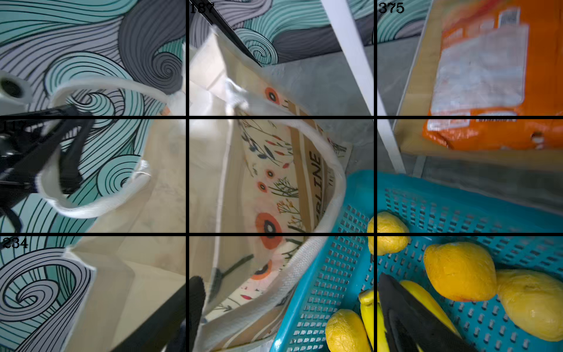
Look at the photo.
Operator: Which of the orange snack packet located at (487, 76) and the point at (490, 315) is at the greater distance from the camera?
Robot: the point at (490, 315)
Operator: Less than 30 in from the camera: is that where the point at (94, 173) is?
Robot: yes
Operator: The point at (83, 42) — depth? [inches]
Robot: about 17.7 in
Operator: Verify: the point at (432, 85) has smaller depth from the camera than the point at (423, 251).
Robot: yes
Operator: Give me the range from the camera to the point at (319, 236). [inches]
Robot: about 7.5 in
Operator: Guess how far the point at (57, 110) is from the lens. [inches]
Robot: about 8.5 in
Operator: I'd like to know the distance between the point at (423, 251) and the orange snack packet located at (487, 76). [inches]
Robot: about 8.6 in
